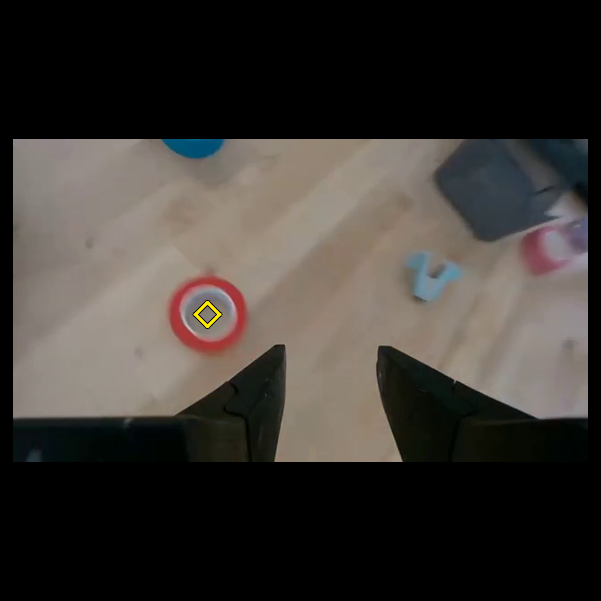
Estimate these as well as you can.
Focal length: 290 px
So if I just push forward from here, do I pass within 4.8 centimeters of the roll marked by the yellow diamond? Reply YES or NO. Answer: NO.
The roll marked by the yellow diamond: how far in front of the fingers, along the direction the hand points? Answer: 13.9 centimeters.
